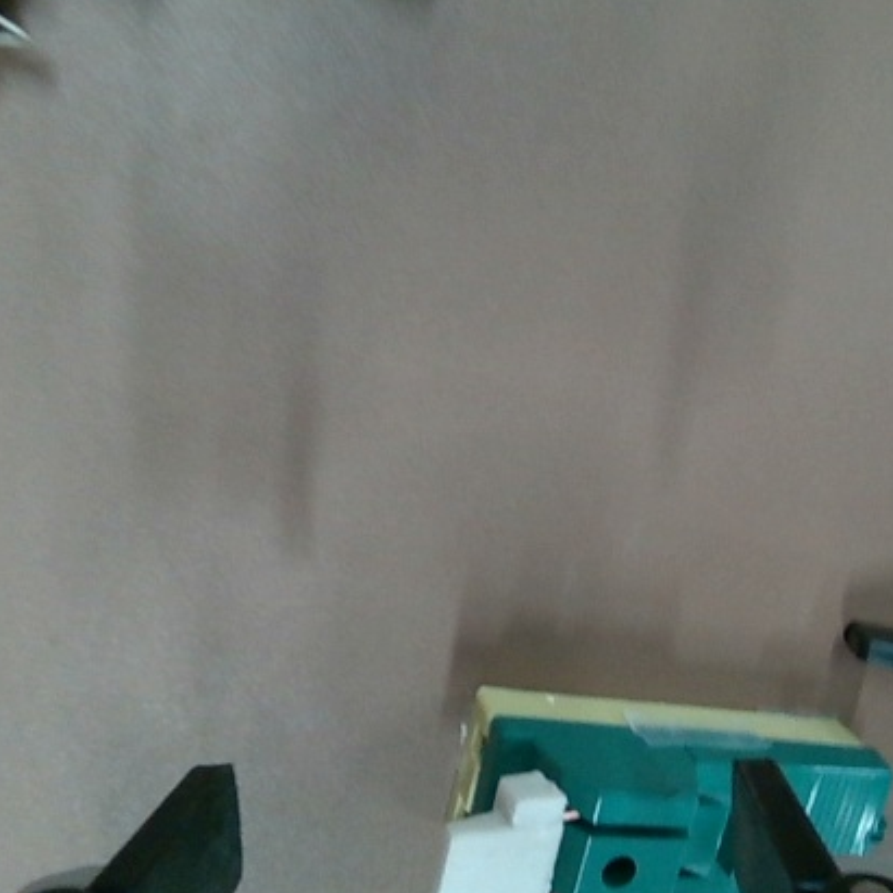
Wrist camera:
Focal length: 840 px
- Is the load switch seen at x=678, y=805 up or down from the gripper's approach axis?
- down
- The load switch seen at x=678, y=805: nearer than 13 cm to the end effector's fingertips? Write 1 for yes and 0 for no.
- 1
